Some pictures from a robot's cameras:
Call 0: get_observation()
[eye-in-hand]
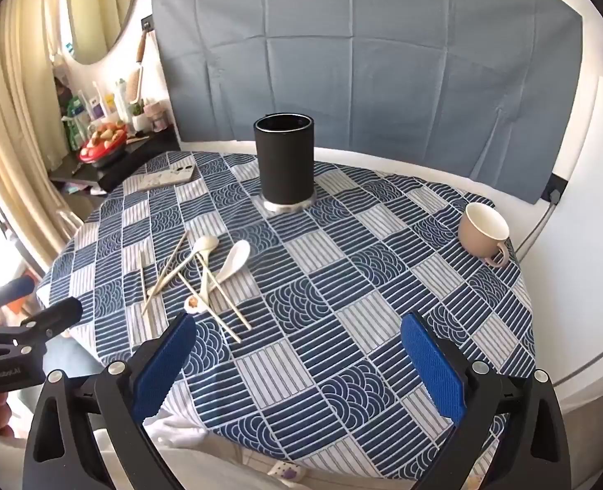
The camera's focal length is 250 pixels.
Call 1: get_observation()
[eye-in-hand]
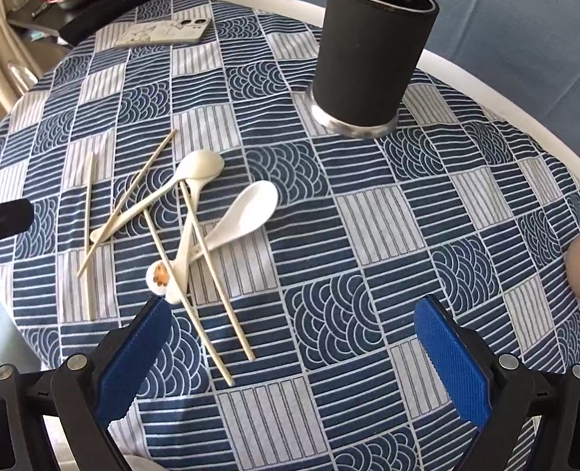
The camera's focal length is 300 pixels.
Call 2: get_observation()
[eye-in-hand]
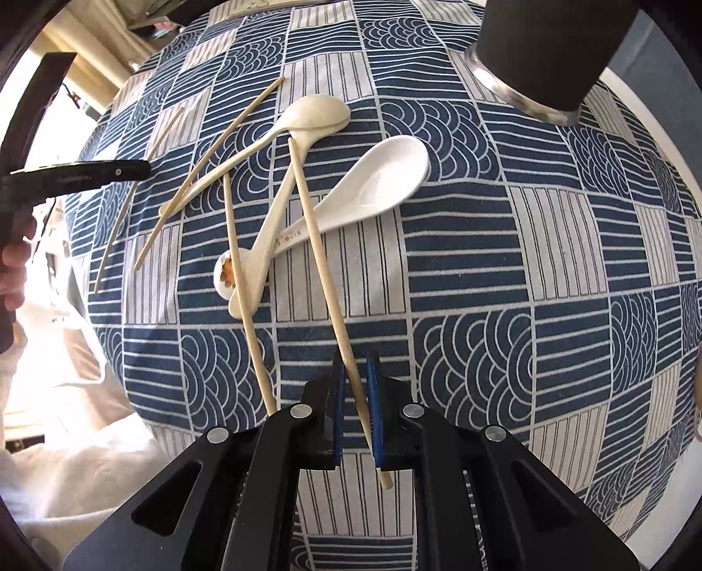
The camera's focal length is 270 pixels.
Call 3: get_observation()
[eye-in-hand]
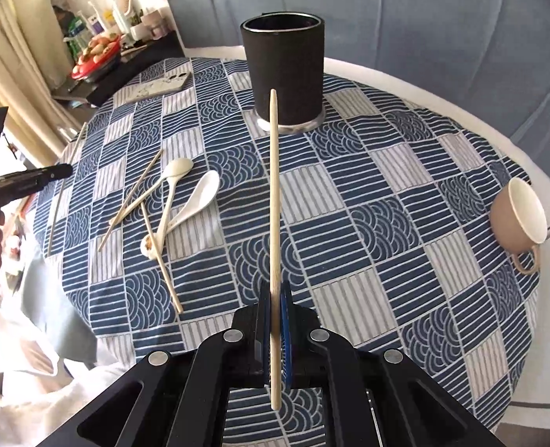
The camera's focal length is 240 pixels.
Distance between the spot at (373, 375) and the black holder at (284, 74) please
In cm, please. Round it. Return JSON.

{"value_cm": 30}

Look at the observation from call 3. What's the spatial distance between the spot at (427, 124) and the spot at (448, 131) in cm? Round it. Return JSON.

{"value_cm": 4}

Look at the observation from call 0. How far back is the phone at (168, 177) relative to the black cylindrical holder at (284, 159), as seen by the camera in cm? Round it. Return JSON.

{"value_cm": 17}

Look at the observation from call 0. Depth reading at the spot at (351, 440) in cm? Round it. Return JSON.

{"value_cm": 22}

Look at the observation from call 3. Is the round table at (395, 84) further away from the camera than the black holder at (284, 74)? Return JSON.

{"value": true}

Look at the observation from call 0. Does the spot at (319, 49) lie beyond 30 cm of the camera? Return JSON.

{"value": true}

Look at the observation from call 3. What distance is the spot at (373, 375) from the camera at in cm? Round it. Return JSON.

{"value_cm": 6}

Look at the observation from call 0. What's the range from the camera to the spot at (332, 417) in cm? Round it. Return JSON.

{"value_cm": 24}

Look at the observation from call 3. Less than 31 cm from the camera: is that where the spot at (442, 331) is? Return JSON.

{"value": true}

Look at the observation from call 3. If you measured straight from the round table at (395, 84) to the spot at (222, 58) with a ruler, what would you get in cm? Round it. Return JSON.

{"value_cm": 40}

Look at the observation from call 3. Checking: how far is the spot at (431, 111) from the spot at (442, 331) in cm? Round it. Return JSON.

{"value_cm": 37}

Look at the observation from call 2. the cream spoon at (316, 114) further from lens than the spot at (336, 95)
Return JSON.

{"value": false}

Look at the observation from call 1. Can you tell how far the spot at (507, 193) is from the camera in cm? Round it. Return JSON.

{"value_cm": 31}

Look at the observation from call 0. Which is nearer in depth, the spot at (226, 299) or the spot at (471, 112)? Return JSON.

{"value": "spot at (226, 299)"}

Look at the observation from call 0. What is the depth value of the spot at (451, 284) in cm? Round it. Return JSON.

{"value_cm": 36}

